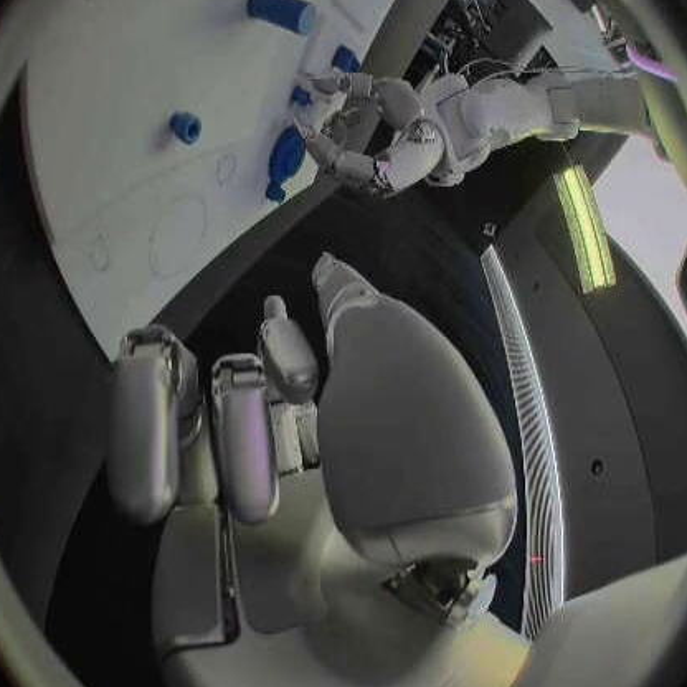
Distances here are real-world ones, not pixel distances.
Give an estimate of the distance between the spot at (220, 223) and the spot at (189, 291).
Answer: 7.1 cm
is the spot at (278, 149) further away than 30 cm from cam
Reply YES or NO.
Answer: NO
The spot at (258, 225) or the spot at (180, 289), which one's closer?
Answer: the spot at (180, 289)
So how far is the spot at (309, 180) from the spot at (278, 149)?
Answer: 18.8 cm
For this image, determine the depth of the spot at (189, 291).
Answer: 21.1 cm
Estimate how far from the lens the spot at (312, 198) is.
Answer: 47.8 cm
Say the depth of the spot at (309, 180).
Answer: 37.5 cm
